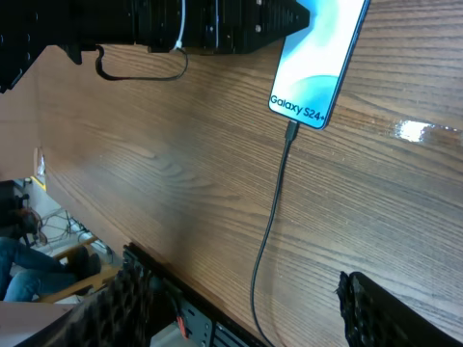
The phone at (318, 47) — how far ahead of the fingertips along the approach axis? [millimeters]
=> ~267 millimeters.
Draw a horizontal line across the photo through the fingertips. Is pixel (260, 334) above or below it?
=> Below.
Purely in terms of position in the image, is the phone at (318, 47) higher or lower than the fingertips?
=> Higher.
